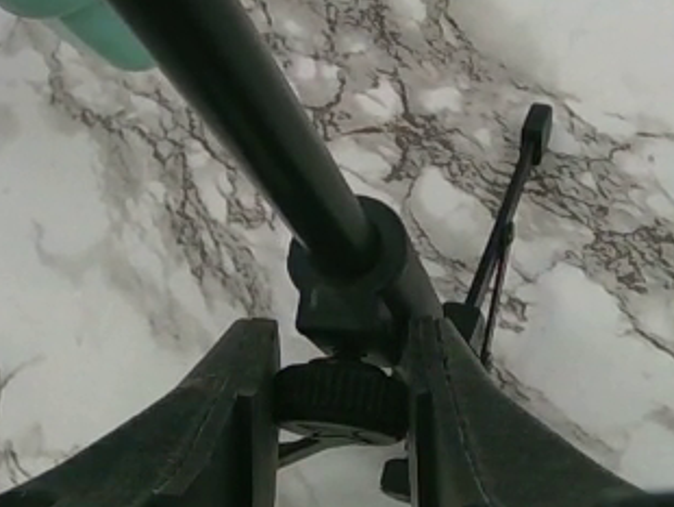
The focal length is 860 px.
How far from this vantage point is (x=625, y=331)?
10.68 inches

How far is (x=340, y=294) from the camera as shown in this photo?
0.132 m

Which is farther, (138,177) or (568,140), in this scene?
(138,177)

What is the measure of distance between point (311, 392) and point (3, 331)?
9.29 inches

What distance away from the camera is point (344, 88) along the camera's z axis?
13.16 inches

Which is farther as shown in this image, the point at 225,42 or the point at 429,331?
the point at 429,331

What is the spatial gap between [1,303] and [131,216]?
0.199ft

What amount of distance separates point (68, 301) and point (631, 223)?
0.209 meters

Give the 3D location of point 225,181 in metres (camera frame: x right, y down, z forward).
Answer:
(-0.043, -0.028, 0.332)

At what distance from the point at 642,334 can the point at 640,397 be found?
0.020 meters

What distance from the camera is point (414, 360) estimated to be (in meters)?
0.128

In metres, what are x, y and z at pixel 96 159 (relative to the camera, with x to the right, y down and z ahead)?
(-0.098, -0.038, 0.352)

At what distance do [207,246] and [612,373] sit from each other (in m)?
0.152

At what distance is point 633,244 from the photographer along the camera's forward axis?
0.921 ft

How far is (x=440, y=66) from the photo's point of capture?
1.071 ft

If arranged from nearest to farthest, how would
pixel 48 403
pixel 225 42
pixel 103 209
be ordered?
pixel 225 42 < pixel 48 403 < pixel 103 209

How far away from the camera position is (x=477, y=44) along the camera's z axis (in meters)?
0.326

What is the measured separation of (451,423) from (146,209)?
0.851ft

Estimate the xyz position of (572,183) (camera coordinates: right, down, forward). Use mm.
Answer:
(83, -24, 294)

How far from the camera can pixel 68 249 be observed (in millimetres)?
339

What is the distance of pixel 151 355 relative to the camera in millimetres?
312

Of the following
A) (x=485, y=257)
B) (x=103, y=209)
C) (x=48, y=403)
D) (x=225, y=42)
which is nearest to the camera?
(x=225, y=42)

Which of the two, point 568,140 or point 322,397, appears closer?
point 322,397
